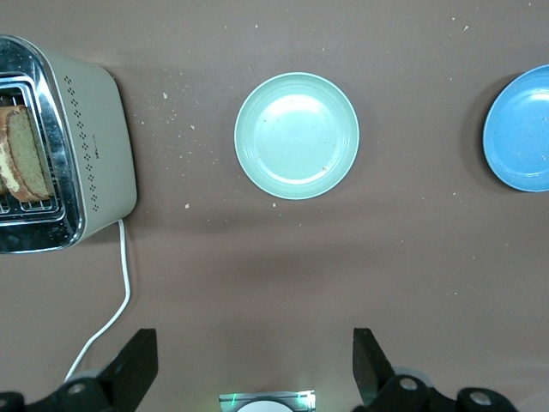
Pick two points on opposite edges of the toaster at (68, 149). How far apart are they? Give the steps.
Physical span ≈ 23.8 cm
Edges: (68, 57), (68, 246)
Span in pixels = 246 − 57 = 189 px
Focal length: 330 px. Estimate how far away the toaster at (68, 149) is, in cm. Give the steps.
Depth = focal length × physical span ÷ span in pixels = 330 × 23.8 ÷ 189 = 41.6 cm
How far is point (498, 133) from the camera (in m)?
0.54
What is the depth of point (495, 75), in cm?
52.7
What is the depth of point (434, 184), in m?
0.57
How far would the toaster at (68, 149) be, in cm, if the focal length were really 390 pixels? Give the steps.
Depth = focal length × physical span ÷ span in pixels = 390 × 23.8 ÷ 189 = 49.1 cm
